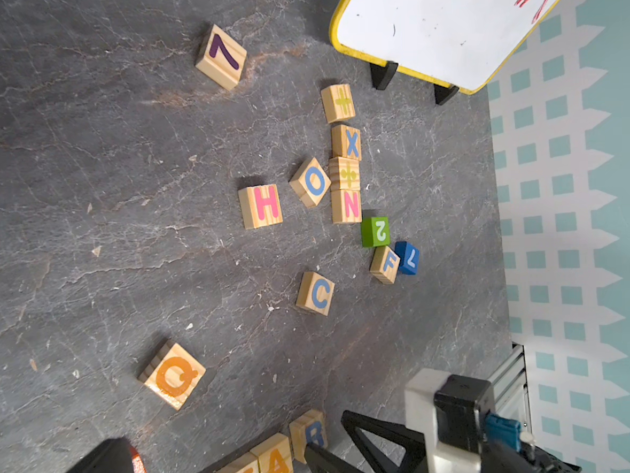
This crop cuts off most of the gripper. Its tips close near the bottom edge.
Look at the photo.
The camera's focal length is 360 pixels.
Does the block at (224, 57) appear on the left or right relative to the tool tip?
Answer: Left
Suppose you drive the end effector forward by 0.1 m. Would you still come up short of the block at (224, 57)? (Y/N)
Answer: Y
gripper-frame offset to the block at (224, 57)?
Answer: 0.057 m left / 0.093 m up / 0.237 m forward
